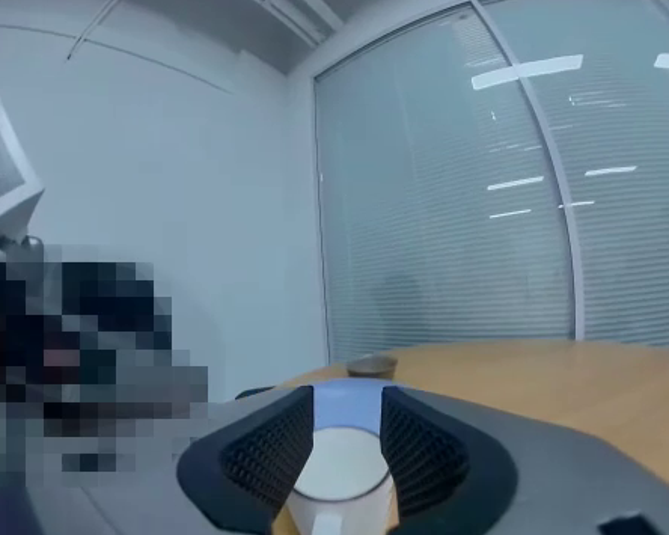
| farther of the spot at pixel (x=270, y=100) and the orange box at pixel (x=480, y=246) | not found |
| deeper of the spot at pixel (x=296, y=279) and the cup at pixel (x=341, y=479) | the spot at pixel (x=296, y=279) |
